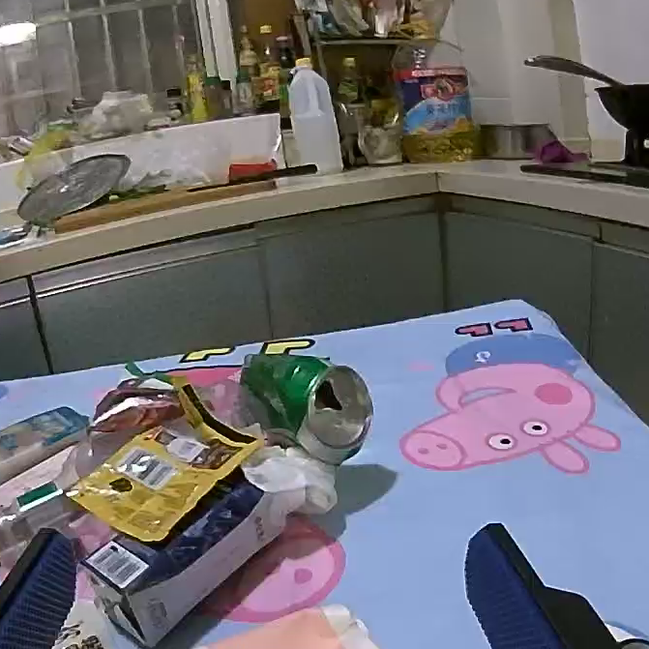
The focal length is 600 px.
Which way, right or left, is the correct direction to pan the camera to centre the yellow wrapper? left
If the yellow wrapper were pushed a little toward the left edge of the frame, would it get farther from the centre? yes
